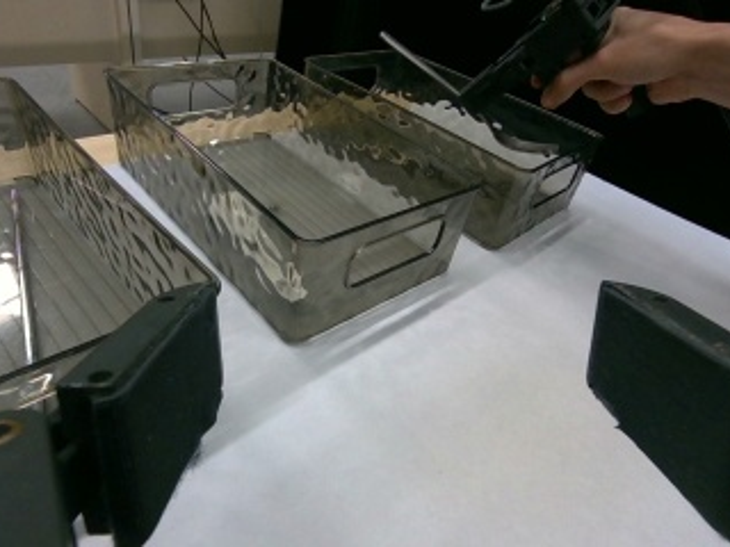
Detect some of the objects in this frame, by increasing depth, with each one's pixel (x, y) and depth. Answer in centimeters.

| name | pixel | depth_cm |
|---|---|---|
| metal rod | [30, 343] | 25.6 |
| gray transparent plastic bin | [518, 192] | 37.9 |
| gray transparent plastic bin | [313, 208] | 41.1 |

